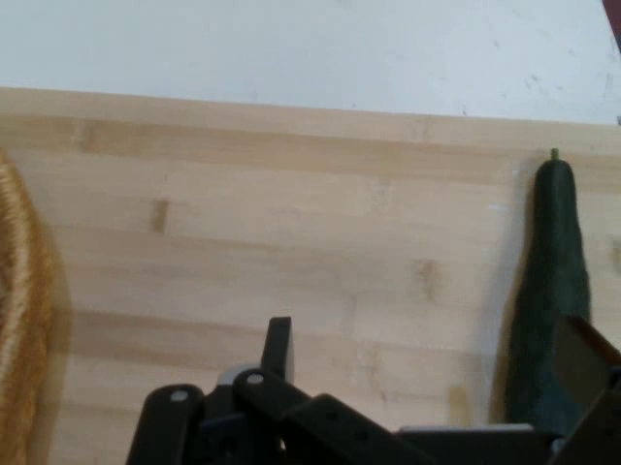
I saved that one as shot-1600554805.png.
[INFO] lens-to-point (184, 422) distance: 4 inches
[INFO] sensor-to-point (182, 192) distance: 13 inches
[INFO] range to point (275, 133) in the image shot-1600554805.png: 14 inches
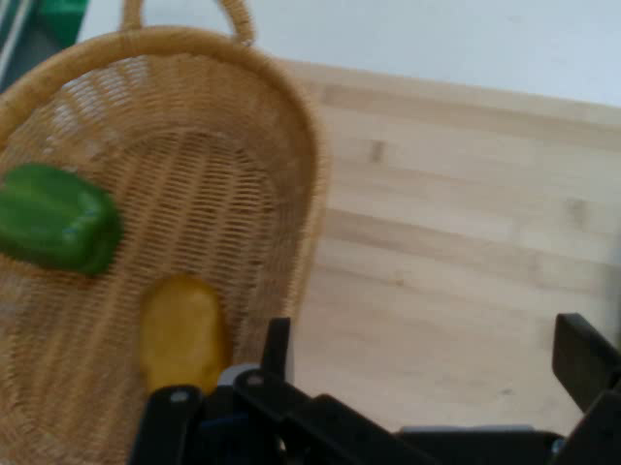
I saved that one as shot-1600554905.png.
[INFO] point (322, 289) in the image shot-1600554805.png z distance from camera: 12 inches
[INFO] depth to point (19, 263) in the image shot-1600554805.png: 10 inches
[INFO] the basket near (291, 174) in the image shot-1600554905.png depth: 17 inches
